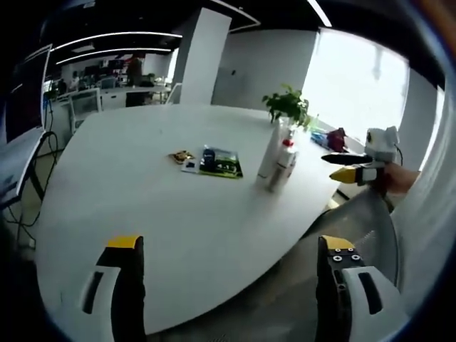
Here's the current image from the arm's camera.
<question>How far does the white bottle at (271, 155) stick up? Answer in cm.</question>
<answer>It stands 17.5 centimetres high.</answer>
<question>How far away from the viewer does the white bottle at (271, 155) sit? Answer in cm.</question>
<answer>It's about 34.4 centimetres away.</answer>
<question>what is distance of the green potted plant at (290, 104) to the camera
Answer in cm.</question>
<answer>95.5 centimetres.</answer>
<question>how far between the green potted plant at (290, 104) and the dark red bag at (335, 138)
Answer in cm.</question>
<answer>Roughly 48.0 centimetres in a straight line.</answer>
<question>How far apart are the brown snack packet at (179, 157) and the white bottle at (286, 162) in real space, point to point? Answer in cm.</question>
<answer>Looks like 29.3 centimetres.</answer>
